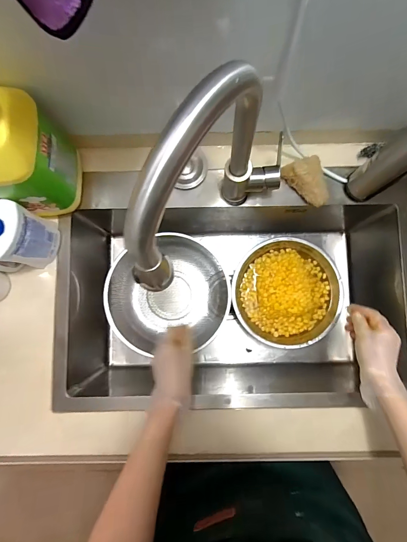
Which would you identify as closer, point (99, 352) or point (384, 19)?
point (384, 19)

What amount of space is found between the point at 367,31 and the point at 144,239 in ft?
1.759

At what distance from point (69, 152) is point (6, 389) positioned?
48.5cm

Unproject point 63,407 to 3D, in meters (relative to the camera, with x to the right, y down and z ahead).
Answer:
(-0.251, 0.245, 0.568)

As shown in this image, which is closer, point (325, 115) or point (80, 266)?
point (325, 115)

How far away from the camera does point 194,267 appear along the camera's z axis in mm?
786

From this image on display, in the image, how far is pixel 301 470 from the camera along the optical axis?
1.962 feet

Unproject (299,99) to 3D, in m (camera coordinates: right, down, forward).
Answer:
(0.186, -0.333, 0.594)

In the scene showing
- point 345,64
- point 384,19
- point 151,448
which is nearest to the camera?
point 151,448

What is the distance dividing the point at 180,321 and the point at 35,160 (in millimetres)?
484

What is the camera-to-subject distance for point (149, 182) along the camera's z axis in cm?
22.9

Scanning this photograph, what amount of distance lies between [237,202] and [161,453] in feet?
1.421

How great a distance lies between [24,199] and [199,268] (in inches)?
16.38

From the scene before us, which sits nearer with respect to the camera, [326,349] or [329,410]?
[329,410]

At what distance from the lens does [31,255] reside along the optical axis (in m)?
0.523

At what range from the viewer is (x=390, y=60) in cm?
48.7

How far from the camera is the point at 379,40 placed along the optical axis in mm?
490

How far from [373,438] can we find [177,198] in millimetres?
566

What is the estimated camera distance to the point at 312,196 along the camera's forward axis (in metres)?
0.565

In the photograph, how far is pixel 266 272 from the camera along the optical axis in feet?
2.365

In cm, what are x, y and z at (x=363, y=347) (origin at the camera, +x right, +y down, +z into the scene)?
(25.8, 12.2, 49.7)

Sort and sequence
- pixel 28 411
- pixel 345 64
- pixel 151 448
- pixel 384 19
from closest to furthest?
pixel 151 448
pixel 384 19
pixel 345 64
pixel 28 411

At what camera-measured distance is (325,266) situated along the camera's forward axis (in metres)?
0.720
